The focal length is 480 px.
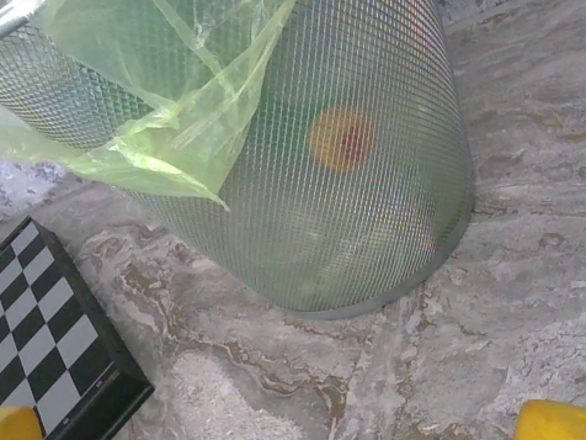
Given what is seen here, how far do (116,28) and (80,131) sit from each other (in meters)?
0.062

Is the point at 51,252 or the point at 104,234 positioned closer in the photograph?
the point at 51,252

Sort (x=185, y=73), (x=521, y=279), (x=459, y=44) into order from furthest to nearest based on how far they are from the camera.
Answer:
(x=459, y=44) → (x=521, y=279) → (x=185, y=73)

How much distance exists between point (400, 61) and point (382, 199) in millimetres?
76

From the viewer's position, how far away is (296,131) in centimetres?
21.5

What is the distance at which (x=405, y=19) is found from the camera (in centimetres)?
22.6

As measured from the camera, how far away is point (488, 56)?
1.475 feet

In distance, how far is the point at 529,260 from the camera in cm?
31.7

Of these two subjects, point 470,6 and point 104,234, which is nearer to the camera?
point 470,6

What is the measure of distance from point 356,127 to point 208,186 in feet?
0.249

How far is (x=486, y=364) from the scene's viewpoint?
0.955 ft

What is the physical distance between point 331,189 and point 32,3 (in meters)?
0.153

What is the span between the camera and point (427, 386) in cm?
30.0

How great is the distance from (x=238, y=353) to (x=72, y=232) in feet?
1.192

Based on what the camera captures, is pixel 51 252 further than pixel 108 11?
Yes

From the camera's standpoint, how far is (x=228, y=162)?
0.694 feet

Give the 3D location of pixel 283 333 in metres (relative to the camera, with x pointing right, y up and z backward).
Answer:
(-0.007, -0.089, -0.374)

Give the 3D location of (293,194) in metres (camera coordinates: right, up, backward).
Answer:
(0.000, 0.013, -0.243)

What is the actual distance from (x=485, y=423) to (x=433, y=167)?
151mm

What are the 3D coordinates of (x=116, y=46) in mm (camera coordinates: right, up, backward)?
(-58, 57, -158)

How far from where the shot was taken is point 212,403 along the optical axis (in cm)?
36.7

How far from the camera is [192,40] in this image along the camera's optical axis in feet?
0.537

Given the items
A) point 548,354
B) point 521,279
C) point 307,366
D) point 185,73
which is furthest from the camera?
point 307,366
